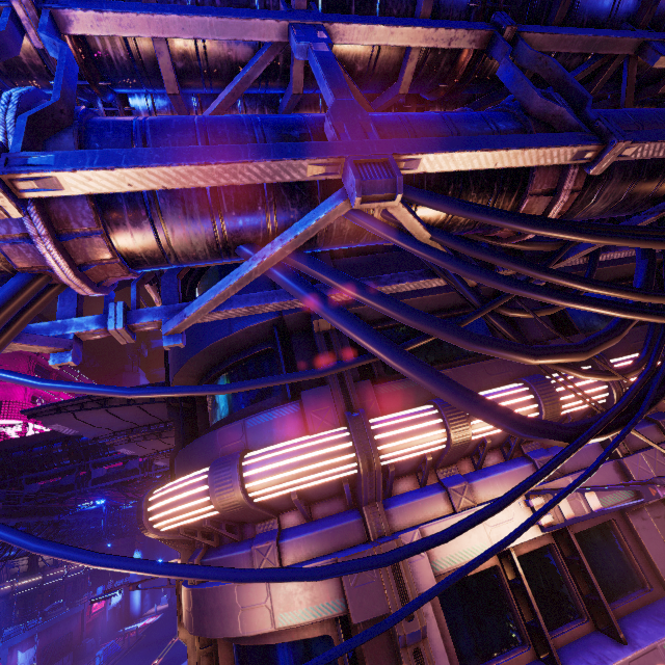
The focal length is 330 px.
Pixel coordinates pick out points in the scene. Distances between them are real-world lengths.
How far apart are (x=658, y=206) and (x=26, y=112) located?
6562 millimetres

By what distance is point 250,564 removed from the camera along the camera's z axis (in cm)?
541

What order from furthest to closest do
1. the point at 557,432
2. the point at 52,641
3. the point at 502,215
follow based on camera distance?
the point at 52,641, the point at 502,215, the point at 557,432

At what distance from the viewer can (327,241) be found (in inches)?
140

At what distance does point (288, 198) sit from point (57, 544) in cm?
297

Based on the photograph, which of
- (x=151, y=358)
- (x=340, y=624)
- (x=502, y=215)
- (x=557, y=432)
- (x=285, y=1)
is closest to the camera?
(x=557, y=432)

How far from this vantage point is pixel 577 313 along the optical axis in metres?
8.62

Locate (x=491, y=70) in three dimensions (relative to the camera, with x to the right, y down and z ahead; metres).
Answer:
(2.36, -3.88, 4.92)

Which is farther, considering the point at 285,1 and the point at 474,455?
the point at 474,455

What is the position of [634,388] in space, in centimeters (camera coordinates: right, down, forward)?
(273, 50, 301)

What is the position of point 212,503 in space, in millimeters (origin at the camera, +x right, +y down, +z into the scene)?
(-1815, 2584, 5027)

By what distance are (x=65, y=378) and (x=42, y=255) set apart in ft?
216

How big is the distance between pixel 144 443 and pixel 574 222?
17.2 metres

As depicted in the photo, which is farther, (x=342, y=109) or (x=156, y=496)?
(x=156, y=496)

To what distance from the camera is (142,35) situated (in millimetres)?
3262

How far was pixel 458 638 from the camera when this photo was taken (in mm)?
5203

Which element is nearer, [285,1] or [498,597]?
[285,1]

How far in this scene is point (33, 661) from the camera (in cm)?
2916

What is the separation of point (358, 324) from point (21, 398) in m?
57.4

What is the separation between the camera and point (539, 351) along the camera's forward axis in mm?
3395

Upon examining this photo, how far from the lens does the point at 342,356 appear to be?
6105mm

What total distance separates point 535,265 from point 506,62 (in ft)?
7.90

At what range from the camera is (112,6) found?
10.1 feet
